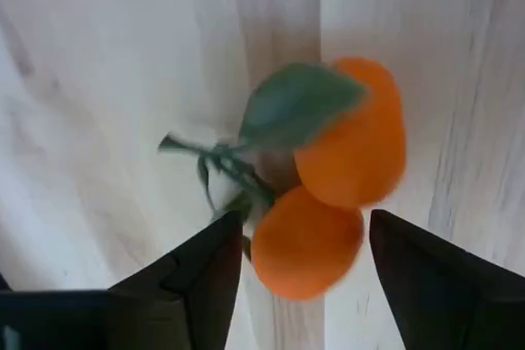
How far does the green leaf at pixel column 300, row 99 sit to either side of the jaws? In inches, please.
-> 0.1 inches to the left.
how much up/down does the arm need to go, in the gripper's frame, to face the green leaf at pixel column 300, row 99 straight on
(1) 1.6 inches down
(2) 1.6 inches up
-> 2
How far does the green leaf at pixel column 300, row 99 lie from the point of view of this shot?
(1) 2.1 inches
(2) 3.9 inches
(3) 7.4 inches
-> 2
